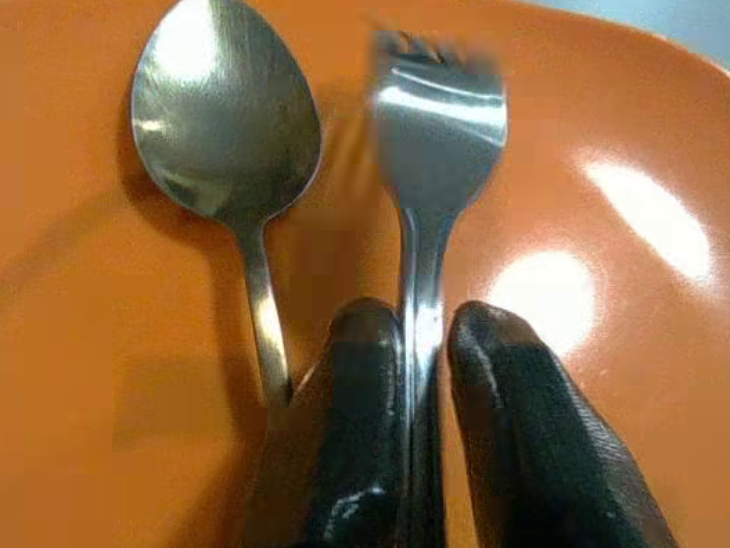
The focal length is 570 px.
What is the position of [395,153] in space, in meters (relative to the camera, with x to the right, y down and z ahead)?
(0.006, -0.024, 0.111)

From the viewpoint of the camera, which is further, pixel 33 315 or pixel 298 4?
pixel 298 4

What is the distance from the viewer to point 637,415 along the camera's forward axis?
0.363 ft

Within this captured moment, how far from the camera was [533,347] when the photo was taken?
3.04 inches

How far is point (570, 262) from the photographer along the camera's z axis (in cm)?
12.4

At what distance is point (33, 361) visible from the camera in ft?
0.327

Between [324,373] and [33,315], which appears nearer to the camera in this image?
[324,373]

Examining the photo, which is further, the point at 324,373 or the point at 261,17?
the point at 261,17

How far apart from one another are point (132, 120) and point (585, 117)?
0.104 m

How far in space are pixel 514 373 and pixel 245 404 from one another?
0.172ft

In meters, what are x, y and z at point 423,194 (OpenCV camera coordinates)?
(0.012, -0.016, 0.110)

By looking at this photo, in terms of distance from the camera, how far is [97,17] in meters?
0.119

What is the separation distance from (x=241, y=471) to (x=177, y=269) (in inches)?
1.57

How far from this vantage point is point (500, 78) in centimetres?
13.3

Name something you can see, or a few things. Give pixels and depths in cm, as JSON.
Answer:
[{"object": "fork", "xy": [437, 150], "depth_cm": 11.3}, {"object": "spoon", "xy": [225, 115], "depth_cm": 12.0}]

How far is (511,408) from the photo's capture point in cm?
6.8

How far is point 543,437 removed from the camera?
6.4 centimetres

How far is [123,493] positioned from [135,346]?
0.025m
